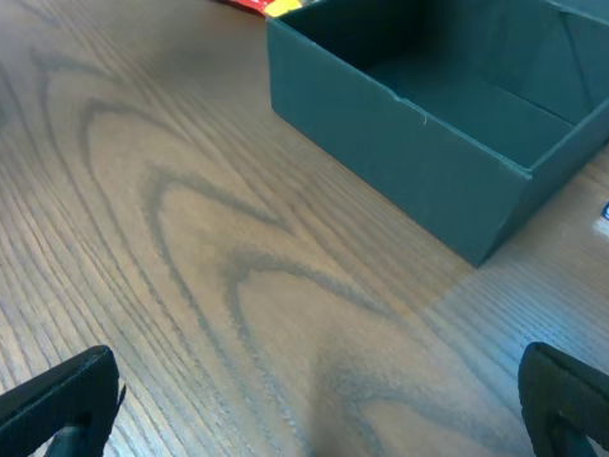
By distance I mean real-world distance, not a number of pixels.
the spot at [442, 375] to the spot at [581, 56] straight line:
24.9 centimeters
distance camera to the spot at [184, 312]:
23.1 centimeters
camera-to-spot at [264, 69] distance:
38.1 centimeters
